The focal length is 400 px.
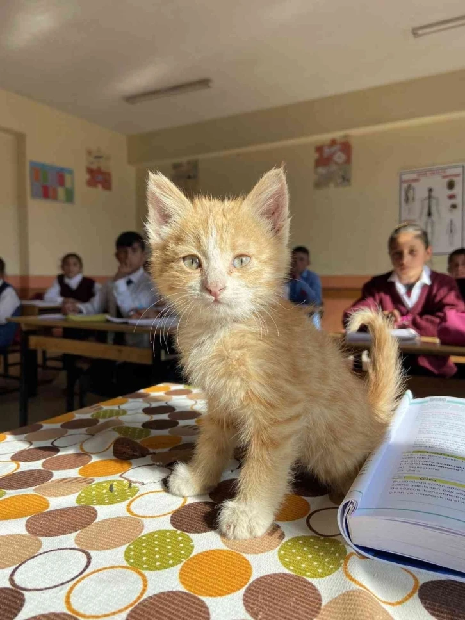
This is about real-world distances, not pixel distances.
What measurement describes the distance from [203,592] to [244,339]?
310 millimetres

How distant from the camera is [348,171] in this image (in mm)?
4035

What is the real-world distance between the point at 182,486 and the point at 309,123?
4161mm

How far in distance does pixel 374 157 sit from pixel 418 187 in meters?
0.52

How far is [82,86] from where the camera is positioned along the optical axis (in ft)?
12.4

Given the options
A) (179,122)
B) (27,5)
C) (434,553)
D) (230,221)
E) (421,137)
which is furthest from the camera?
(179,122)

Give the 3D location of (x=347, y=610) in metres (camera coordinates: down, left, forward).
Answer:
(0.28, -0.11, 0.37)

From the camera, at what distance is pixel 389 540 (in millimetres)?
425

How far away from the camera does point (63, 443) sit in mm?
784

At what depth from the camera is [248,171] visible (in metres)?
4.55

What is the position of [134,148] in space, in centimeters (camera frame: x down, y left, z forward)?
(-207, 126, 517)

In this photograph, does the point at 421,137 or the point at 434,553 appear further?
the point at 421,137

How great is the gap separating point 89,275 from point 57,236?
0.62 m

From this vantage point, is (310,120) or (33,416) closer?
(33,416)

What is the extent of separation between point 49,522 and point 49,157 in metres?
4.59

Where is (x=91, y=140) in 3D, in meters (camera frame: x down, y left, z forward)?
(-2.00, 1.66, 4.77)

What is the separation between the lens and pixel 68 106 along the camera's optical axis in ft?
13.9

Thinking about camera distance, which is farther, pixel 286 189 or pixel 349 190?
pixel 349 190

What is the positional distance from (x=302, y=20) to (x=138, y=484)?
10.2 ft

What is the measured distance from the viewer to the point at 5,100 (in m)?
3.88

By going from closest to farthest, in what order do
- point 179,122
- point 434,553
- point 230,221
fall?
point 434,553
point 230,221
point 179,122

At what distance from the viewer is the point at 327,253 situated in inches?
165

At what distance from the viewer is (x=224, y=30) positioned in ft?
9.28
